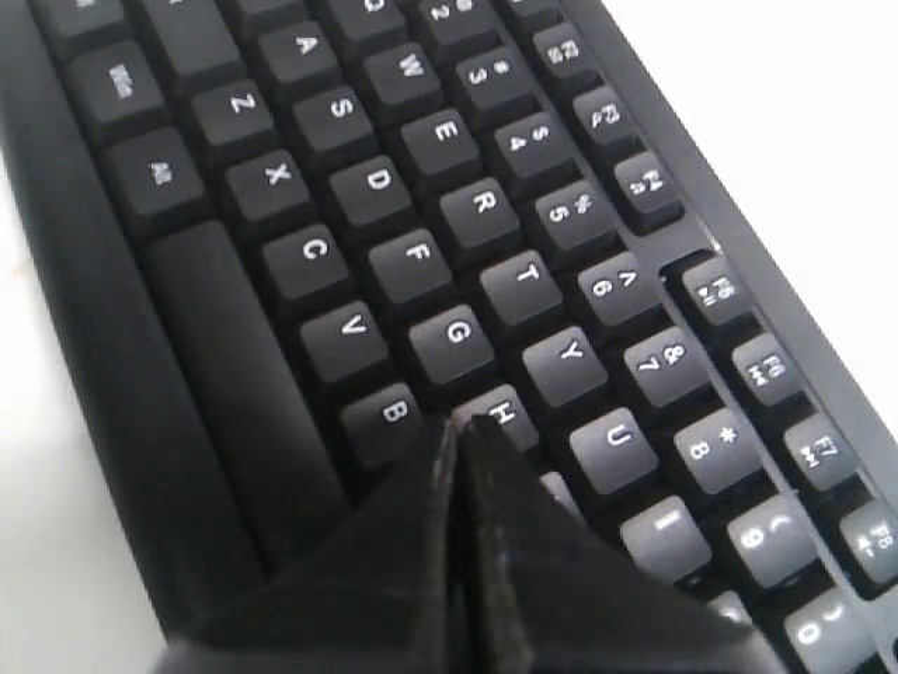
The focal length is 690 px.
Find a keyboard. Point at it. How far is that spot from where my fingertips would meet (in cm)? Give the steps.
Where the fingertips would meet: pixel (456, 502), depth ~ 12.0 cm
Keyboard: pixel (323, 223), depth ~ 14.8 cm
Forward = object depth - fingertip depth = 14.8 - 12.0 = 2.8 cm
Right of the fingertips ~ -2.8 cm
Down from the fingertips ~ -5.2 cm
Total distance = sqrt(forward**2 + right**2 + down**2) = sqrt(2.8**2 + (-2.8)**2 + (-5.2)**2) = 6.5 cm
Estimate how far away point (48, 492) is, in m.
0.14
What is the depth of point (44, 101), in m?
0.15
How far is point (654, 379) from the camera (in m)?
0.14
